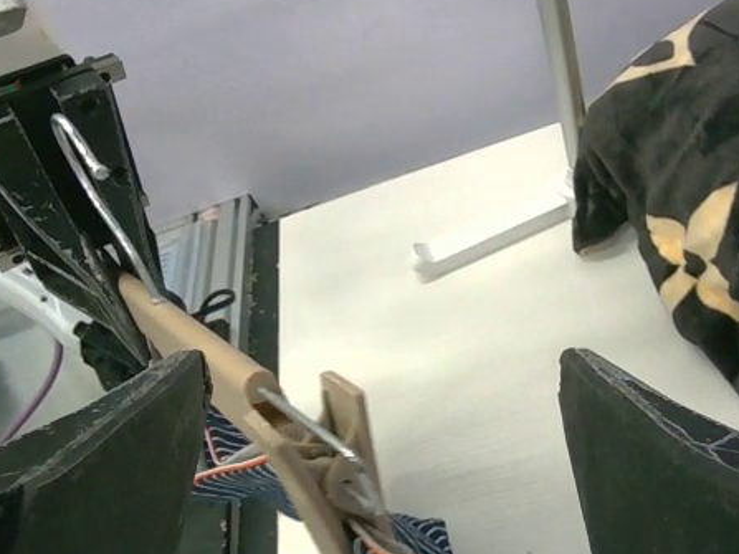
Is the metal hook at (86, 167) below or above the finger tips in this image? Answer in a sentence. The metal hook at (86, 167) appears above the finger tips in the image.
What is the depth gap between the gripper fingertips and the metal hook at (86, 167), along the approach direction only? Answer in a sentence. The forward distance from the fingertips along the approach axis to the metal hook at (86, 167) is 0.151 meters.
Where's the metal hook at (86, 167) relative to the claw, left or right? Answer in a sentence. Horizontally, the metal hook at (86, 167) is offset from the gripper to the left.
